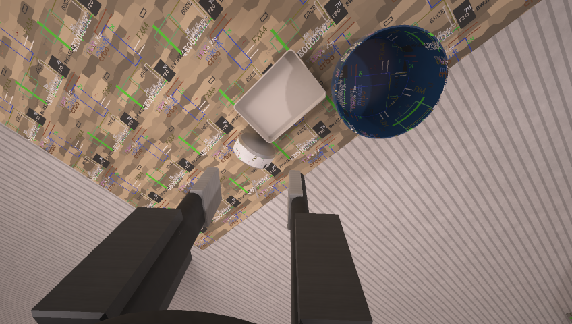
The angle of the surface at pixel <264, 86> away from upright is 90°.
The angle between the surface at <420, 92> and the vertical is 5°.
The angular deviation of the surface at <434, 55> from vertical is 2°.
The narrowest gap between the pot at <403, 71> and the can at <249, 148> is 15.0 cm.
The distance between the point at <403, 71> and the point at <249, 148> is 32.3 cm.
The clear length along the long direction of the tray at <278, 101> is 15.2 cm.
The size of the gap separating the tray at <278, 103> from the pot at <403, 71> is 1.0 cm.
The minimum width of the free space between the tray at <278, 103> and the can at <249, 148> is 0.5 cm.
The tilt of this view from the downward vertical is 29°.
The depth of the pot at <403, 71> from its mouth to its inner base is 9.9 cm.
